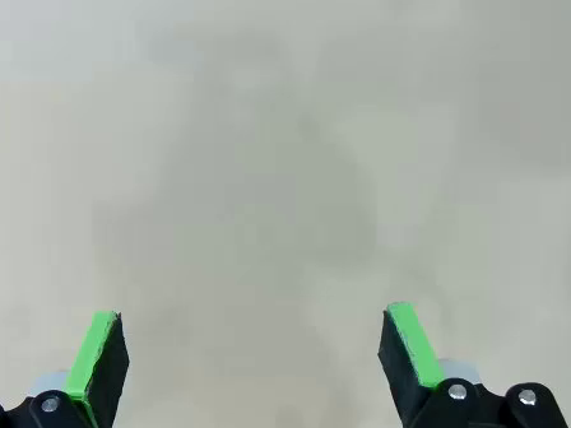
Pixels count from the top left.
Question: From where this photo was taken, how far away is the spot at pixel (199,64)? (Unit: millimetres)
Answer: Approximately 264 millimetres.

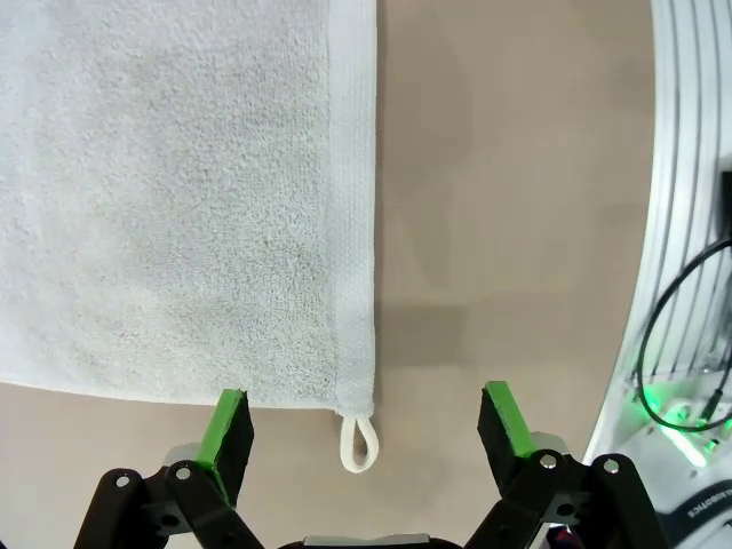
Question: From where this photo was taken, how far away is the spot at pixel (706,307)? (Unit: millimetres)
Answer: Approximately 326 millimetres.

